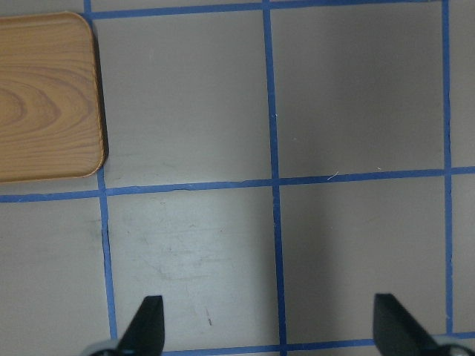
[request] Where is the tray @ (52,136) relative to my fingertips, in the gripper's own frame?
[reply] 27.0 centimeters left, 8.2 centimeters up and 32.2 centimeters forward
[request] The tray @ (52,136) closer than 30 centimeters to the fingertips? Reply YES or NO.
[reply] NO
